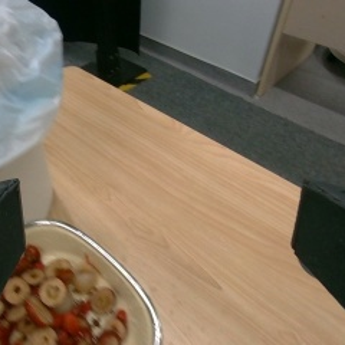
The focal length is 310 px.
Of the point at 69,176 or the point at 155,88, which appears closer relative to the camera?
the point at 69,176

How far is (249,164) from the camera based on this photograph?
463 mm

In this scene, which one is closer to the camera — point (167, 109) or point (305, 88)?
point (167, 109)

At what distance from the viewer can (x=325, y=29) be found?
127.5cm

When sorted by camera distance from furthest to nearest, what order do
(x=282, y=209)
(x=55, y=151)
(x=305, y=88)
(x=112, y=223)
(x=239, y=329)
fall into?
(x=305, y=88) → (x=55, y=151) → (x=282, y=209) → (x=112, y=223) → (x=239, y=329)

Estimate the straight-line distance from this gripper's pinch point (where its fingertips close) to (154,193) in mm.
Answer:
304

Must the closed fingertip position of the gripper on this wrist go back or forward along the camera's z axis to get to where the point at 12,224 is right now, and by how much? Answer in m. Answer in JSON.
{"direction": "back", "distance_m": 0.033}

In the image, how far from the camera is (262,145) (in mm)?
1373

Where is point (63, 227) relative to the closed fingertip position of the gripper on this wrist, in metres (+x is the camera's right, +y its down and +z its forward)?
(-0.075, 0.035, 0.113)

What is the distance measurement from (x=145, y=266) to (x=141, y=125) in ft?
0.793

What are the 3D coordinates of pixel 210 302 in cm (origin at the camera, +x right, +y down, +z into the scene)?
(3.8, 13.3, 32.7)

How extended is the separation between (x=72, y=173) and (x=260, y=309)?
285 millimetres

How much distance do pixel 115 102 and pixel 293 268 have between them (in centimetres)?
37.2

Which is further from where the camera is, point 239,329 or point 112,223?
point 112,223

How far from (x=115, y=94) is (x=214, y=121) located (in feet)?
3.116

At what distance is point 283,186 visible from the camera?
44.0cm

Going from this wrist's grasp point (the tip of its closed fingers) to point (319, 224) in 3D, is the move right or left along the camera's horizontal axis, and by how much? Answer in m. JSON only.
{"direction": "right", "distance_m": 0.045}

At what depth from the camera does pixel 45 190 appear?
13.98 inches

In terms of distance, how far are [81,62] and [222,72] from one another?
752 millimetres

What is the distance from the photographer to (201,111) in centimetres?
150.2

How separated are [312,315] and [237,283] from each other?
0.244 feet

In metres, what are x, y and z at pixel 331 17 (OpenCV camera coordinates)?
(0.583, -0.574, 1.237)

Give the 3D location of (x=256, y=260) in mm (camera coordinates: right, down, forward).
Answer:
(92, 99, 363)

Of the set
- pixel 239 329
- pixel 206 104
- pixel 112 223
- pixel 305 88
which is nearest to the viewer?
pixel 239 329

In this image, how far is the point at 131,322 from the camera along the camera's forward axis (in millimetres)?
205

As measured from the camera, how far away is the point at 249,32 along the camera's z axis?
1.439m

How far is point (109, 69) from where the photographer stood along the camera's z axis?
1.614 metres
